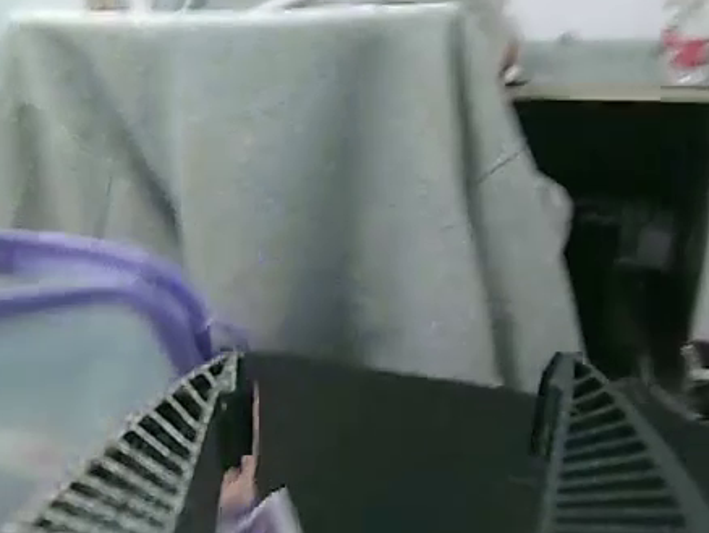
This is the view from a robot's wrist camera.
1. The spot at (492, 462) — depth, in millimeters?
414 mm.
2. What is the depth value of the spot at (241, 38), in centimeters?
58.9 cm from the camera.
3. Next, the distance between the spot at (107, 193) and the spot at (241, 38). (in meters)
I get 0.225 m.
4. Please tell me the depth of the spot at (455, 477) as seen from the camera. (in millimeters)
The depth is 406 mm.
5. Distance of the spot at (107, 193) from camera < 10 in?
no
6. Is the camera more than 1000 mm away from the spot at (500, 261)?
no
